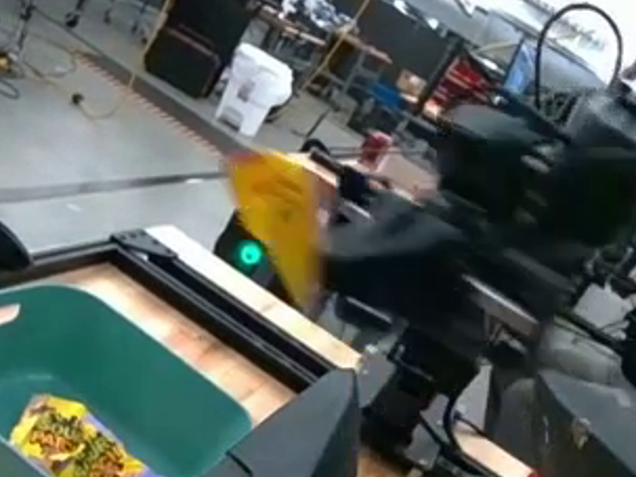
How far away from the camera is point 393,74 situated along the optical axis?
5.329m

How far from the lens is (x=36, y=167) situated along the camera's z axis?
3.289 metres

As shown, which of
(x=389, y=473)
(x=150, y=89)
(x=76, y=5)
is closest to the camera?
(x=389, y=473)

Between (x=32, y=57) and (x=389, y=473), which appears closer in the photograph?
(x=389, y=473)

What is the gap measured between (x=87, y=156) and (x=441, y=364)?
3345mm

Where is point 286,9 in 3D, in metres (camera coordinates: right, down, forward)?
(-0.226, -1.758, 5.439)

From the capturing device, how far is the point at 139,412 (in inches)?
21.46

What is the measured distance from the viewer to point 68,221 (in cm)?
293.7

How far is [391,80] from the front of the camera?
17.531 feet

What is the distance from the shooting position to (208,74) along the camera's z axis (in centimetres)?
562.1

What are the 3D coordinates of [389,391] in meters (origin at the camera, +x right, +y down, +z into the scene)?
(0.077, 0.165, 0.718)

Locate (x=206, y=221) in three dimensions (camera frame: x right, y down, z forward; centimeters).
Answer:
(-58.0, -8.3, 371.9)

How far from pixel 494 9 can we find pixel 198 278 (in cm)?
480.4

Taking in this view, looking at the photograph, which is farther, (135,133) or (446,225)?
(135,133)

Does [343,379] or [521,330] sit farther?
[521,330]

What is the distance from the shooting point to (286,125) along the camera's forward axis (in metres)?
5.612

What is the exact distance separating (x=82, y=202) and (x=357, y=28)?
293.4 centimetres

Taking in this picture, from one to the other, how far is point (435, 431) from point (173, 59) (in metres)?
5.344

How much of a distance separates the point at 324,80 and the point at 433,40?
909 mm

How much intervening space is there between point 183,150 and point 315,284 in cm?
447.1

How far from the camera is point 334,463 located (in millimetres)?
79

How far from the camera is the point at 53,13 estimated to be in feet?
19.236

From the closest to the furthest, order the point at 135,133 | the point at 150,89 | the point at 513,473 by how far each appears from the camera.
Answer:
the point at 513,473, the point at 135,133, the point at 150,89
